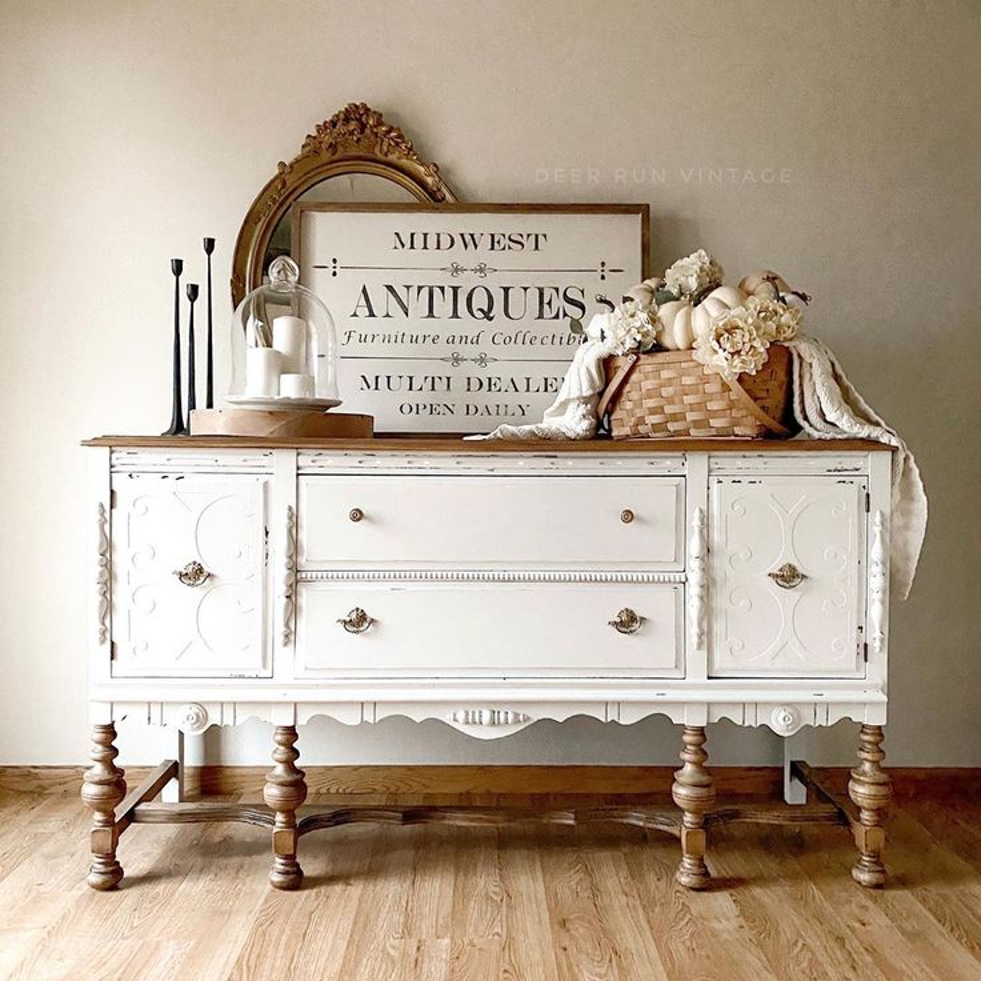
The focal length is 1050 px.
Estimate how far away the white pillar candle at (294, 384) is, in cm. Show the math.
Opposite edges: (279, 386), (314, 386)
Physical size: about 7.5 cm
Size in pixels = 314 - 279 = 35 px
Distance from the camera = focal length * physical size / size in pixels = 1050 * 7.5 / 35 = 225.0 cm
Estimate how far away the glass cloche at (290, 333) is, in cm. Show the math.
Opposite edges: (282, 256), (282, 409)
Physical size: about 35.4 cm
Size in pixels = 409 - 256 = 153 px
Distance from the camera = focal length * physical size / size in pixels = 1050 * 35.4 / 153 = 242.9 cm
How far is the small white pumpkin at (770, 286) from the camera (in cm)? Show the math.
Opposite edges: (737, 285), (811, 297)
Physical size: about 15.6 cm
Size in pixels = sqrt((811 - 737)^2 + (297 - 285)^2) = 75 px
Distance from the camera = focal length * physical size / size in pixels = 1050 * 15.6 / 75 = 218.4 cm
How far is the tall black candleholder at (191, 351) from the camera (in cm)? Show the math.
Opposite edges: (189, 283), (189, 417)
Physical size: about 31.7 cm
Size in pixels = 417 - 283 = 134 px
Distance from the camera = focal length * physical size / size in pixels = 1050 * 31.7 / 134 = 248.4 cm
